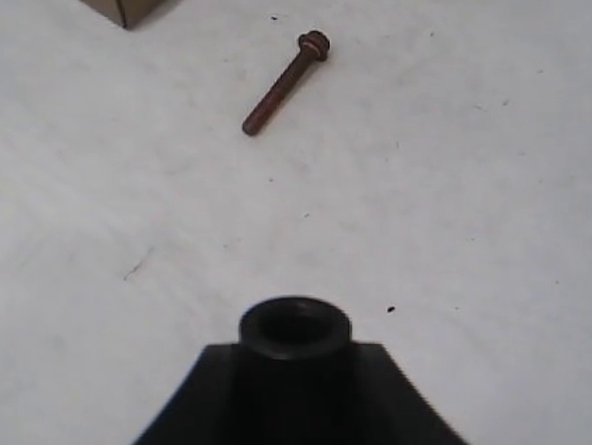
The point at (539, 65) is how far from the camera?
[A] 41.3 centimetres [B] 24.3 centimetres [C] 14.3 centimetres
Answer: A
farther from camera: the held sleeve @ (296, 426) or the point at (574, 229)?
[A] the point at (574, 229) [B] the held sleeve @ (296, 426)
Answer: A
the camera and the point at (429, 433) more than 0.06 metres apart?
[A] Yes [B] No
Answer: A
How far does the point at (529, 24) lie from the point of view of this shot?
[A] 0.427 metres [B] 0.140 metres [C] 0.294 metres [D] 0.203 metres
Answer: A
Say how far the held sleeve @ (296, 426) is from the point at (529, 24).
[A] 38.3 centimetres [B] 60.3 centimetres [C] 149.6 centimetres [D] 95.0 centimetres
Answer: A
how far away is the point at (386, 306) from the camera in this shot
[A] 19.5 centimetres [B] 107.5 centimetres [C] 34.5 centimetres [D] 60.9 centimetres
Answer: C
